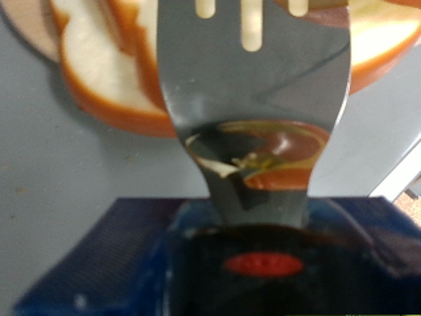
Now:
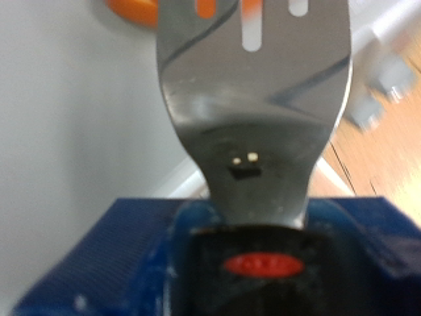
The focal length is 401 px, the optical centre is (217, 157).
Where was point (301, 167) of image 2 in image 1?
moved
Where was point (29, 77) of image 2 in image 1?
out of view
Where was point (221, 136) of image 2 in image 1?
moved
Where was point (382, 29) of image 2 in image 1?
out of view
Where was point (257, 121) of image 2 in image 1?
moved
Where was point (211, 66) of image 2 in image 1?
moved
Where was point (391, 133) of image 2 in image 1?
out of view
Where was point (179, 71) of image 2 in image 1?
moved
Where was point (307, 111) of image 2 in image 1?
moved
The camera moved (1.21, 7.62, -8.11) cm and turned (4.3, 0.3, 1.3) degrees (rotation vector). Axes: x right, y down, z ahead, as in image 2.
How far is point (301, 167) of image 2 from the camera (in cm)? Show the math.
Same point in image 1: it moved, so can't triangulate
Depth ~ 9.2 cm
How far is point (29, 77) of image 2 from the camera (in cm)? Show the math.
Same point in image 1: out of view, so can't triangulate
Depth ~ 22.1 cm
